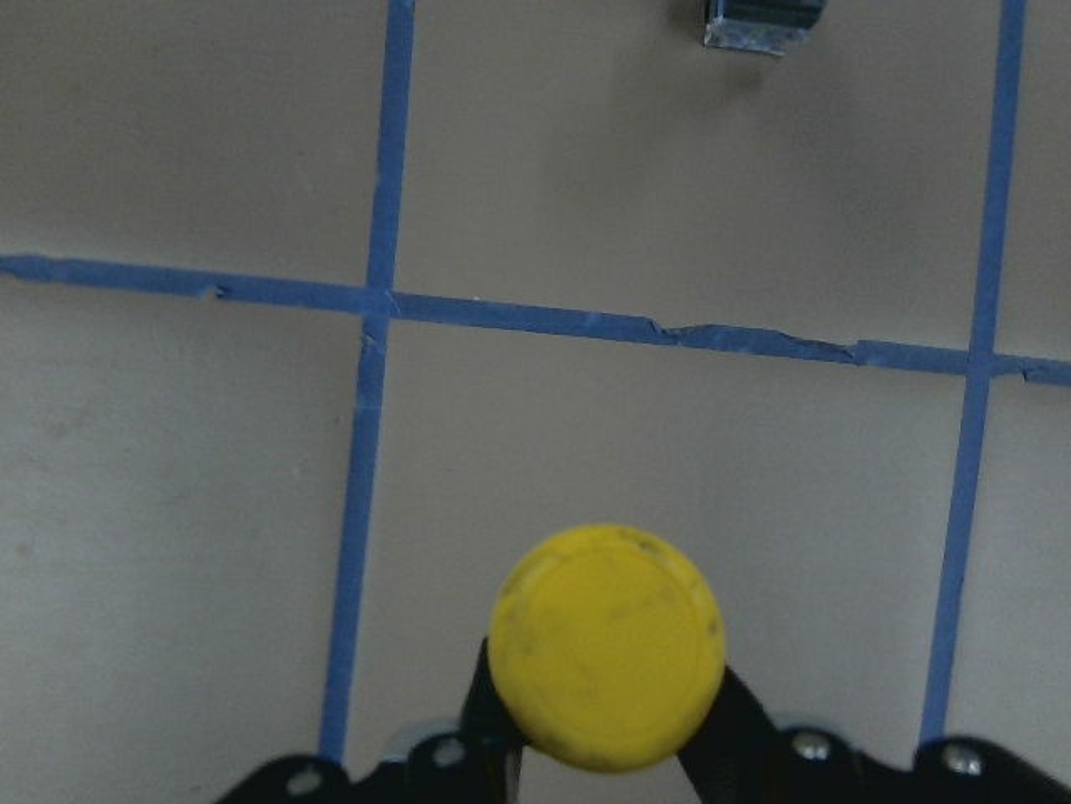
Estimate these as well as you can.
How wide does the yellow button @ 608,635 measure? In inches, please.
roughly 1.5 inches
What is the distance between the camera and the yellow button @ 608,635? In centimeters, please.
Maybe 12.7 centimeters.
